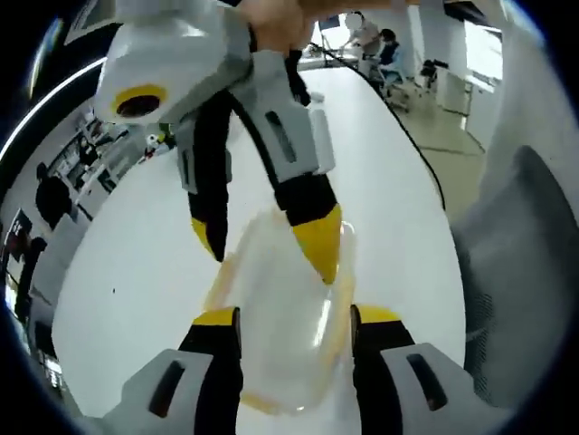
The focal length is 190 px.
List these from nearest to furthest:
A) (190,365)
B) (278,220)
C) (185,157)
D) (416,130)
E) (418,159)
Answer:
(190,365), (185,157), (278,220), (418,159), (416,130)

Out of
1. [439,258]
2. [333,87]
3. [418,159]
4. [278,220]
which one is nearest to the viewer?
[439,258]

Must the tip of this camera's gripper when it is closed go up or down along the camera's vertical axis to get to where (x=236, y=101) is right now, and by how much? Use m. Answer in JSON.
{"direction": "up", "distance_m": 0.110}

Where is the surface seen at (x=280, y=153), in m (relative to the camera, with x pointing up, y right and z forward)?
(0.030, -0.006, 0.086)

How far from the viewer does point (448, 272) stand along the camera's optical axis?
17.7 centimetres

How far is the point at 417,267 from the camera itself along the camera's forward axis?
0.637 ft

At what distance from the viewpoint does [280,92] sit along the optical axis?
74 mm

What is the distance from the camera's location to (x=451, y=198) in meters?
1.20

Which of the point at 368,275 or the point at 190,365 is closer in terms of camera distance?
the point at 190,365

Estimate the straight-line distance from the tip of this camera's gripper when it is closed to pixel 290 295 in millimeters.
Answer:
91

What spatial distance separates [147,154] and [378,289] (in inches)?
41.81

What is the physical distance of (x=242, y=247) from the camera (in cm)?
26.3

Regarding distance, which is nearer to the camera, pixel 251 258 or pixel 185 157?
pixel 185 157

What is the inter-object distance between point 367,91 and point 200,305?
2.956ft

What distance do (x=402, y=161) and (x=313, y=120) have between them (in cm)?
31.8

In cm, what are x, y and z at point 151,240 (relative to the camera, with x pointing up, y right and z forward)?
(-4.7, -29.6, 31.6)

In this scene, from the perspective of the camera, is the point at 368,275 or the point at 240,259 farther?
the point at 240,259

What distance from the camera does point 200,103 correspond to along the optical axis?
0.09m

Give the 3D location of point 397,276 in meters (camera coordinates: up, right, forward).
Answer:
(-0.069, 0.121, 0.195)

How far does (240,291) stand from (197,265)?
0.289 feet

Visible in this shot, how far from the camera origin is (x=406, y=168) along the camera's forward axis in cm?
30.5

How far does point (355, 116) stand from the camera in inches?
18.68

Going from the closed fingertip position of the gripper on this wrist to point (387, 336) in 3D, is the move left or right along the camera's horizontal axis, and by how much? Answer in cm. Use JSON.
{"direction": "right", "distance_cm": 4.4}

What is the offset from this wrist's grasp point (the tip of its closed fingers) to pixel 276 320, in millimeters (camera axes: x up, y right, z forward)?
(-63, -17, 67)

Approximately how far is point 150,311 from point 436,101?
14.598 feet

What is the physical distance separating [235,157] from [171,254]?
274 mm

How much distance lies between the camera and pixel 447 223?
0.22 metres
